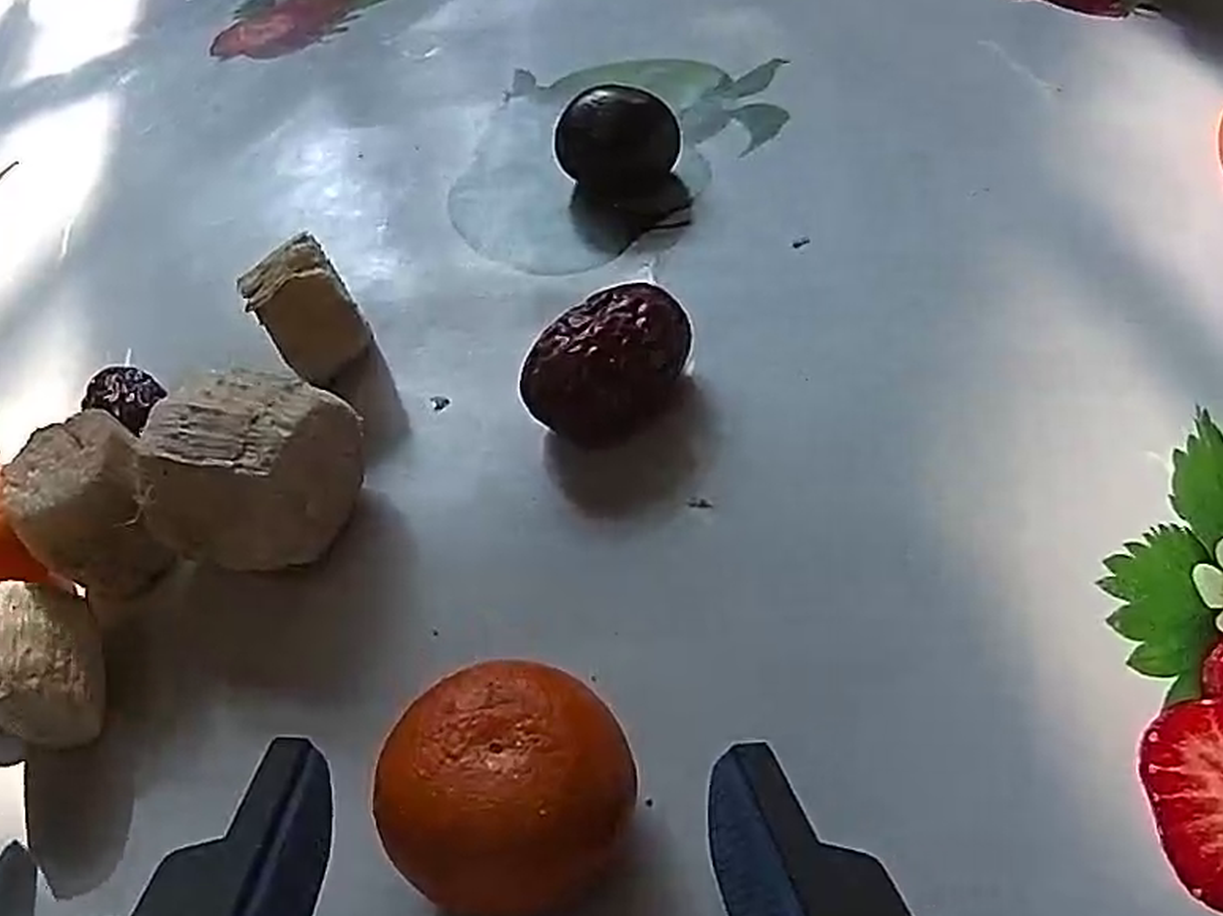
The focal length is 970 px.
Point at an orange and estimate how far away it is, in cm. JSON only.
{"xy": [506, 771], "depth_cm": 10.9}
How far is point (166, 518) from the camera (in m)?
0.152
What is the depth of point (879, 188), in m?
0.187
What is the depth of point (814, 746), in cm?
12.4
